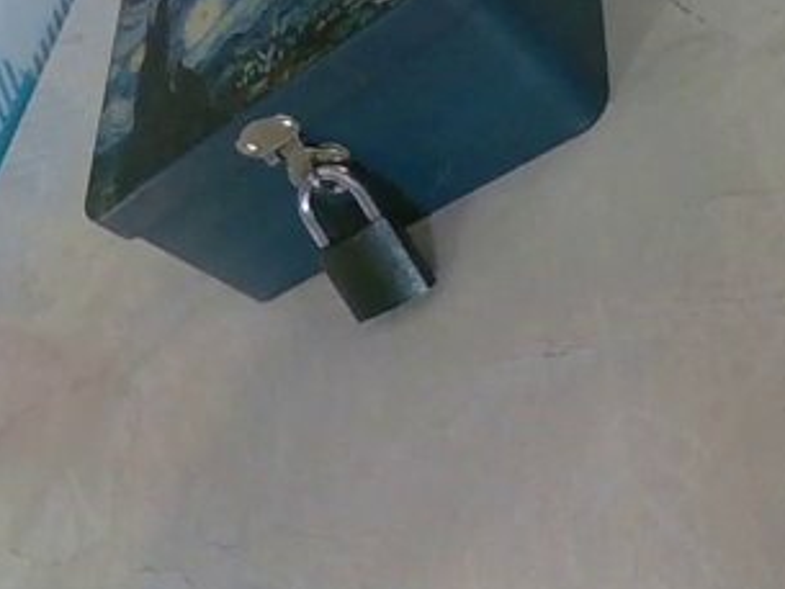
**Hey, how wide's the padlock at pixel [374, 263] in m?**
0.025 m

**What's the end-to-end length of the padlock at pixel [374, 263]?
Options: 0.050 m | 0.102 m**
0.050 m

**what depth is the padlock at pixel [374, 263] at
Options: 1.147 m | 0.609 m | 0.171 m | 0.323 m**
0.323 m

